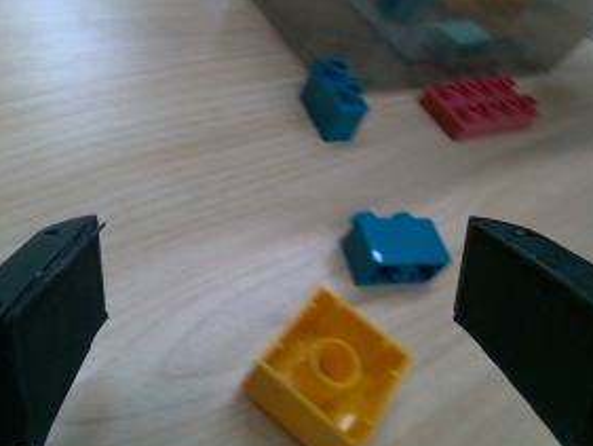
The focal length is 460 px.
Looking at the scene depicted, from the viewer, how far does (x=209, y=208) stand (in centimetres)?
16.4

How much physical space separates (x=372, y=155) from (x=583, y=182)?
0.12 meters

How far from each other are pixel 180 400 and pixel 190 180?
0.08m

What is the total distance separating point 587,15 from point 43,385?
1.057 ft

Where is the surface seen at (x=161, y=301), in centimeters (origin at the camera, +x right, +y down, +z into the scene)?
(-4.2, 2.4, 13.7)

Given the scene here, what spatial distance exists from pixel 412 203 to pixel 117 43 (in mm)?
152

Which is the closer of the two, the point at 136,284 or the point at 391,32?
the point at 136,284

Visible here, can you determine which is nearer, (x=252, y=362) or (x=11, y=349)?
(x=11, y=349)

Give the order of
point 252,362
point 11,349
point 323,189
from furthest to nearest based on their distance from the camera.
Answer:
point 323,189 > point 252,362 > point 11,349

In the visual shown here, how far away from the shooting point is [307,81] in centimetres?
21.4

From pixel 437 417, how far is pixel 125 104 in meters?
0.16

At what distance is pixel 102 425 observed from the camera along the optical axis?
0.11 m

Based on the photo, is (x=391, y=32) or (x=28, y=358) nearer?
(x=28, y=358)

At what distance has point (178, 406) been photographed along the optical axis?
0.12 metres

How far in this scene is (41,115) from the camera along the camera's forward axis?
0.16 meters

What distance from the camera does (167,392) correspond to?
0.12 m

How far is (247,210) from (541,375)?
4.56 inches

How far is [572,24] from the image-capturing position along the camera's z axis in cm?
27.6

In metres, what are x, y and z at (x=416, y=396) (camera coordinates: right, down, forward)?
(0.037, 0.054, 0.149)

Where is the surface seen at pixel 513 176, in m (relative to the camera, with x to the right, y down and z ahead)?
(0.107, -0.023, 0.241)

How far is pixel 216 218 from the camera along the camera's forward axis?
162mm

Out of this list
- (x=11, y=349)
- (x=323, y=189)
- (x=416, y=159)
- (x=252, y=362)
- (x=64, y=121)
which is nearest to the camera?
(x=11, y=349)

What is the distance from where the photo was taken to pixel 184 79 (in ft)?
0.67
